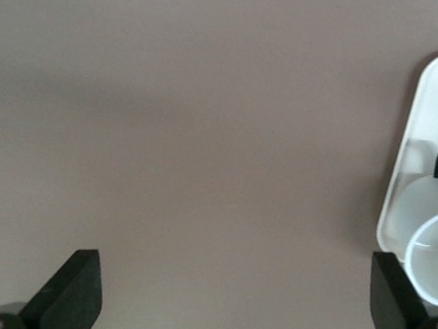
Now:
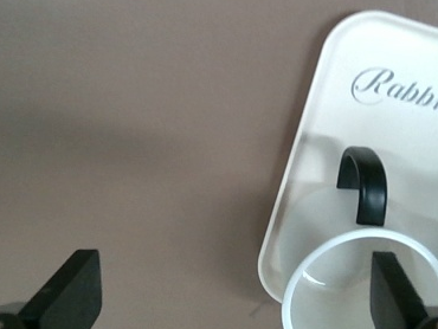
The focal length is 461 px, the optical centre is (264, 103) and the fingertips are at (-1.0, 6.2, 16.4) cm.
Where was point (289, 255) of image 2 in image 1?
[405, 226]
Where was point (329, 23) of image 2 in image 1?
[423, 60]
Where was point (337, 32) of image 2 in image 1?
[430, 68]
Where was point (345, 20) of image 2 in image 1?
[435, 59]
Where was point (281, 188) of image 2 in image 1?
[392, 179]
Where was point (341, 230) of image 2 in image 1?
out of view
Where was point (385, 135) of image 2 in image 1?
out of view
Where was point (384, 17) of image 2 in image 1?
out of view
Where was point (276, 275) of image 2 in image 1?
[391, 240]
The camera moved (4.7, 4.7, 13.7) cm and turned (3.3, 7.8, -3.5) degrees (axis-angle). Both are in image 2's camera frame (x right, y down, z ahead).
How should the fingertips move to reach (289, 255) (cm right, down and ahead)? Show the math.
Same point in image 1: (405, 226)
Lens distortion: small
With the camera's turn undone = (405, 226) rotated by (-3.3, -7.8, 3.5) degrees = (332, 257)
Shift in x = 332 - 289 = 43 px
Pixels from centre = 332 - 264 = 68 px
Depth = (focal length · move right - pixels from centre · move ahead) / shift = (461 · 4.7 - 68 · 13.7) / 43 = (2166.7 - 931.6) / 43 = 1235.1 / 43 = 28.7 cm
Right of the camera = (x - centre x) · depth / focal length = (289 - 264) · 28.7 / 461 = 1.6 cm
Down from the camera = (y - centre y) · depth / focal length = (255 - 103) · 28.7 / 461 = 9.5 cm
From the fingertips = (right, down, depth) - fingertips = (1.6, 9.5, 28.7) - (-1.0, 6.2, 16.4) = (2.6, 3.3, 12.3) cm
Between the fingers? no
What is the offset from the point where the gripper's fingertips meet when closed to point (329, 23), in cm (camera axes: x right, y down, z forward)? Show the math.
Same point in image 1: (423, 60)
Lens distortion: small
With the camera's turn undone = (423, 60) rotated by (-3.3, -7.8, 3.5) degrees = (357, 95)
Shift in y = 95 - 23 = 72 px
Pixels from centre = 95 - 103 = -8 px
Depth = (focal length · move down - pixels from centre · move ahead) / shift = (461 · 4.7 - (-8) · 13.7) / 72 = (2166.7 - (-109.6)) / 72 = 2276.3 / 72 = 31.6 cm
Right of the camera = (x - centre x) · depth / focal length = (329 - 264) · 31.6 / 461 = 4.5 cm
Down from the camera = (y - centre y) · depth / focal length = (23 - 103) · 31.6 / 461 = -5.5 cm
From the fingertips = (right, down, depth) - fingertips = (4.5, -5.5, 31.6) - (-1.0, 6.2, 16.4) = (5.5, -11.7, 15.2) cm
Between the fingers? no
